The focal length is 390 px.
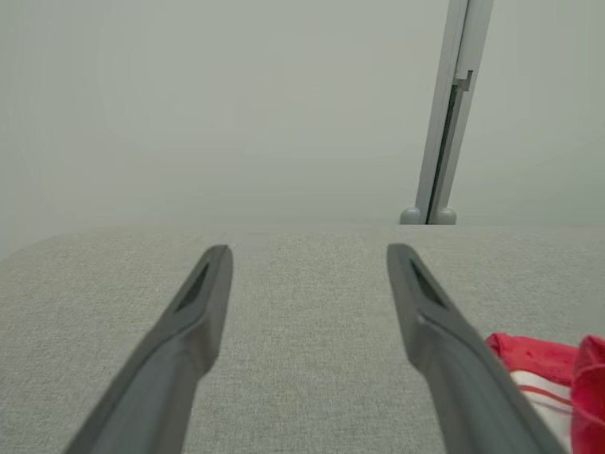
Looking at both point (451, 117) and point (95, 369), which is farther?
point (451, 117)

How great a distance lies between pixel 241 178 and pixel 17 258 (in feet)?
1.361

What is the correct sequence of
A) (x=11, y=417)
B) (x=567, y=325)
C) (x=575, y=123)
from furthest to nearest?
(x=575, y=123) → (x=567, y=325) → (x=11, y=417)

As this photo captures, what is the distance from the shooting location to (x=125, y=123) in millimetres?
716

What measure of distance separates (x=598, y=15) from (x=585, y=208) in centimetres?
37.3

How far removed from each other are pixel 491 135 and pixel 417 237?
416 millimetres

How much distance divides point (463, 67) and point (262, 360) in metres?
0.630

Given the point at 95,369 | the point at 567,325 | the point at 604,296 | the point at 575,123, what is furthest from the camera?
the point at 575,123

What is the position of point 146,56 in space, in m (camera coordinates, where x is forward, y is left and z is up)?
(0.663, 0.263, 0.288)

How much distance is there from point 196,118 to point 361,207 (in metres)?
0.359

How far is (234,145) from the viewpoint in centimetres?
73.6

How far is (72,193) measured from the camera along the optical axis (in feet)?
2.565

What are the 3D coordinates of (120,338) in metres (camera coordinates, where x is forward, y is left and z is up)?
(0.284, 0.131, -0.081)

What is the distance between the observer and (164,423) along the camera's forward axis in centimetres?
6.6

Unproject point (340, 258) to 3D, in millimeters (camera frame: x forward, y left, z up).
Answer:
(379, -37, -31)

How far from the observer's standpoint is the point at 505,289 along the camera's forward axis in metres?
0.330

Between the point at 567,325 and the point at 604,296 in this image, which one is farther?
the point at 604,296

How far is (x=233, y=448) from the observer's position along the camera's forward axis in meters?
0.209

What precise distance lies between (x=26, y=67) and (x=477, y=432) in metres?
0.845

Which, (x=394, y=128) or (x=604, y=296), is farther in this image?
(x=394, y=128)

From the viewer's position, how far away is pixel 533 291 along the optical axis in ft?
1.067

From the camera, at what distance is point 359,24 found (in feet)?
2.091

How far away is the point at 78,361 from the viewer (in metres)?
0.265
